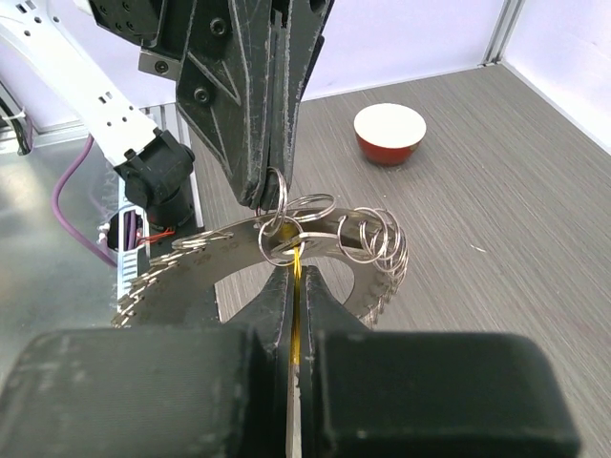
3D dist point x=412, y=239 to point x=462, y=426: 53 cm
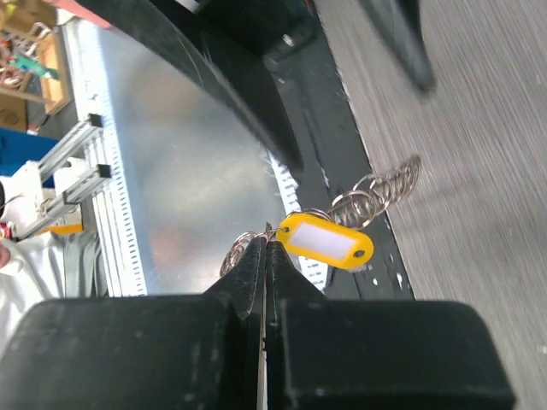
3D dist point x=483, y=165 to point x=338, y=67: 20 cm
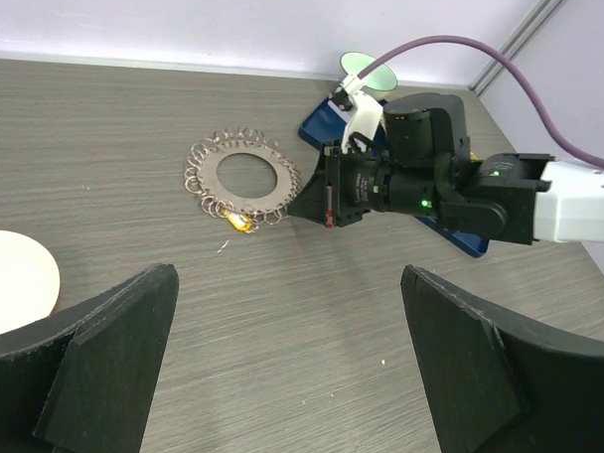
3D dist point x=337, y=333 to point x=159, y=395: 21 cm
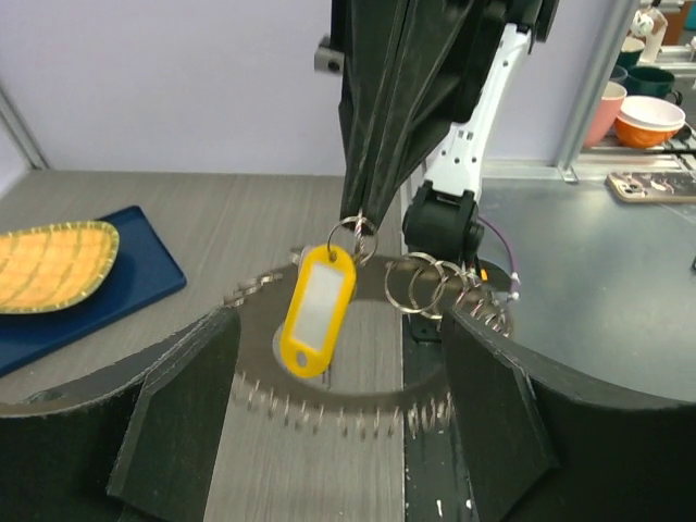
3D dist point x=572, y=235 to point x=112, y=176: 79 cm
